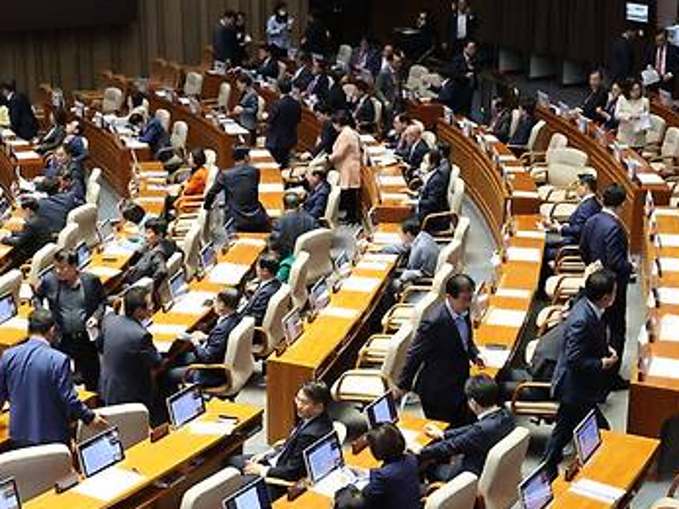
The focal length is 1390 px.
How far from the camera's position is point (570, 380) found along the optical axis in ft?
28.2

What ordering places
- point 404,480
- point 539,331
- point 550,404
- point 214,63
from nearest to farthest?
point 404,480 → point 550,404 → point 539,331 → point 214,63

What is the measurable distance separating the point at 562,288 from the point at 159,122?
8739mm

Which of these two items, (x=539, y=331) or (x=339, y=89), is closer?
(x=539, y=331)

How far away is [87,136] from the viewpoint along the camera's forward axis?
68.4ft

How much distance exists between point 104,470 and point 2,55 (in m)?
17.3

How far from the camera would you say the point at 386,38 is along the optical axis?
2881cm

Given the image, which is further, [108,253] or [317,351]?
[108,253]

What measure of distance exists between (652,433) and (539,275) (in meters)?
3.23

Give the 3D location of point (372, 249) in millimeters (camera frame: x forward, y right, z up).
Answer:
(13372, 321, 47)

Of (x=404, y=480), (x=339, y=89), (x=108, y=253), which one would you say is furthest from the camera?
(x=339, y=89)

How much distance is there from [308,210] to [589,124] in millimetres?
4667

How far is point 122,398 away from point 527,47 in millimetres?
16804

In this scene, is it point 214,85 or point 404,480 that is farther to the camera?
point 214,85

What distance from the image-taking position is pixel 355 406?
35.7 feet

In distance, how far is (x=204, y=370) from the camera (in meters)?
11.1

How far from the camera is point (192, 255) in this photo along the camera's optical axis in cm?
1400

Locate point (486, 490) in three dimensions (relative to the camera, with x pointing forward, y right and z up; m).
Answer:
(7.89, 0.84, -1.35)

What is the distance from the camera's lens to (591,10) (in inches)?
923

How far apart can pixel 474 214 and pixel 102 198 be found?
5.48 metres

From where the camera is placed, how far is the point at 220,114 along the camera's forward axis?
2025cm

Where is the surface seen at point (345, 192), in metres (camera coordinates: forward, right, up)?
(16.42, 0.07, 0.73)

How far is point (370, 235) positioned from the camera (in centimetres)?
1423
